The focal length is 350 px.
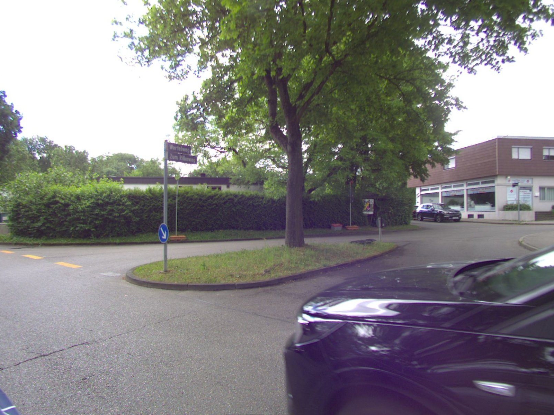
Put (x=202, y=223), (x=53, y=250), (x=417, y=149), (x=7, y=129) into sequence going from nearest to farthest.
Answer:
(x=53, y=250), (x=202, y=223), (x=417, y=149), (x=7, y=129)

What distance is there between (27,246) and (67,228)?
1.88 m

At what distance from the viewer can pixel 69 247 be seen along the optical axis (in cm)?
1535

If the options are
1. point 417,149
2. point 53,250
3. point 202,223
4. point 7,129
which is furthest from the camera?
point 7,129

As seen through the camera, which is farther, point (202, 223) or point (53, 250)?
point (202, 223)

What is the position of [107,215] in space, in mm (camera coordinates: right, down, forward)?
(-8351, 378, 16452)

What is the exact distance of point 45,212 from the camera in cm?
1631

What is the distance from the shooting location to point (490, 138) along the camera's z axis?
3188 centimetres

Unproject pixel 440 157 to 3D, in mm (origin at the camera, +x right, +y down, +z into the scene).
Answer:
(12083, -3640, 26546)

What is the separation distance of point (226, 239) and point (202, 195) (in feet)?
9.22

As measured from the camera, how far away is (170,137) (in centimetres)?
2668

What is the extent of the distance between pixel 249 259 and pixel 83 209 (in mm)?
11264

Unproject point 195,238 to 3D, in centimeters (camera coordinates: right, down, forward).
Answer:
(-433, 156, 1788)

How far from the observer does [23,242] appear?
1608 cm

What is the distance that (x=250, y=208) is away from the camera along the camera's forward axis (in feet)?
65.7

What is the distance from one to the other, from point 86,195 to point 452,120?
1606cm

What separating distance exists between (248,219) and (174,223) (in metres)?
4.29

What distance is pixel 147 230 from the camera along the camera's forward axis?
1770cm

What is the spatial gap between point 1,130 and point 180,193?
135ft

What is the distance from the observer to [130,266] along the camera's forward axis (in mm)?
9373

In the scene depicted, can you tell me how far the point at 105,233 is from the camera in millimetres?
16687

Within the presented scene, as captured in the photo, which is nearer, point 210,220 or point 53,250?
point 53,250

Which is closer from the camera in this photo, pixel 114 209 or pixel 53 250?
pixel 53 250
